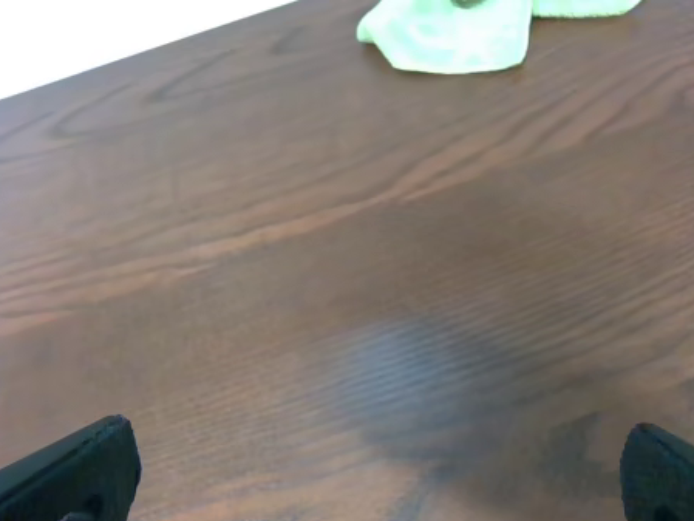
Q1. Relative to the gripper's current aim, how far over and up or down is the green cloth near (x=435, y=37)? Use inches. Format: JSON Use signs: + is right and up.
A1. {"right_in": 2.0, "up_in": 3.1}

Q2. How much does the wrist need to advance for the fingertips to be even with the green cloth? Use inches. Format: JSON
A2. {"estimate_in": 16.5}

